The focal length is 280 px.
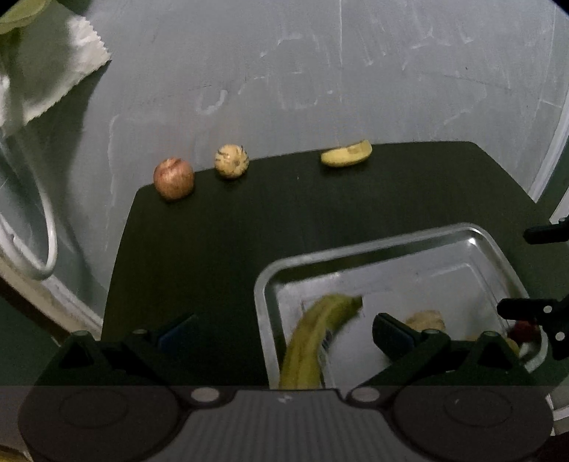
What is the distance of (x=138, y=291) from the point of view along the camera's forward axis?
28.2 centimetres

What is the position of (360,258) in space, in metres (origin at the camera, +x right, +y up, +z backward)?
(0.081, -0.029, -0.283)

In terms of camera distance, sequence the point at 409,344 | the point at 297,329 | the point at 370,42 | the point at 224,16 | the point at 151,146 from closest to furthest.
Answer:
the point at 409,344 < the point at 297,329 < the point at 224,16 < the point at 370,42 < the point at 151,146

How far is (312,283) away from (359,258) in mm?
57

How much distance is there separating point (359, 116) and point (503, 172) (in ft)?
1.068

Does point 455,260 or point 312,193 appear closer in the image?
point 455,260

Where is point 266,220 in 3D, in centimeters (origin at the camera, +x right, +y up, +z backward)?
(-2.3, 1.3, -34.7)

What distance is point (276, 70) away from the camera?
353 millimetres

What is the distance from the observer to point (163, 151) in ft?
1.335

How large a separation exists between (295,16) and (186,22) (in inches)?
5.85

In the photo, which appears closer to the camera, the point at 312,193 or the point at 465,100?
the point at 312,193

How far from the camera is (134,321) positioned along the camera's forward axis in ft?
0.840

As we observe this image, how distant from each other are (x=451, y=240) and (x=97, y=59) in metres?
0.532

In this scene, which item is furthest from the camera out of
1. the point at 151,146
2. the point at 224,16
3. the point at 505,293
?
the point at 151,146

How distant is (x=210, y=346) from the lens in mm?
237

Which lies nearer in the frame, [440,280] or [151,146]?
[440,280]

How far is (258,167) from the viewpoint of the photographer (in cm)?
43.2

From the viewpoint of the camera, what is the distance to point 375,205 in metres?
0.358

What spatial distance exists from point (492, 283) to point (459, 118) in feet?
1.247

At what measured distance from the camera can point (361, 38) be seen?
1.084ft

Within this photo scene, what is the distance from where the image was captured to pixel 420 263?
283mm

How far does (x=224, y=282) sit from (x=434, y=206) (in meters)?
0.303

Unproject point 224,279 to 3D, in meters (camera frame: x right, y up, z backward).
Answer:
(-0.065, -0.053, -0.290)
